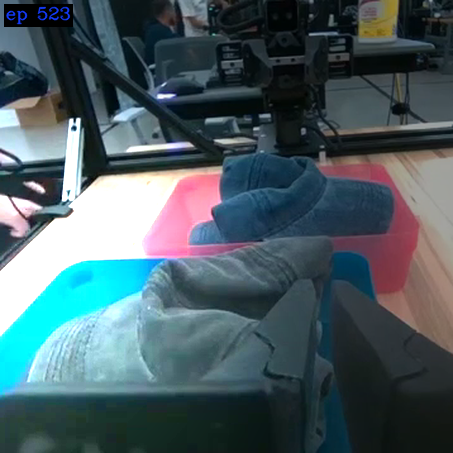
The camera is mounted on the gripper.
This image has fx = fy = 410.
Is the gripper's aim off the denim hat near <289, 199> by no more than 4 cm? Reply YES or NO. NO
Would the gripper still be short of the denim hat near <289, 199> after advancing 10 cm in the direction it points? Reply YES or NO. YES
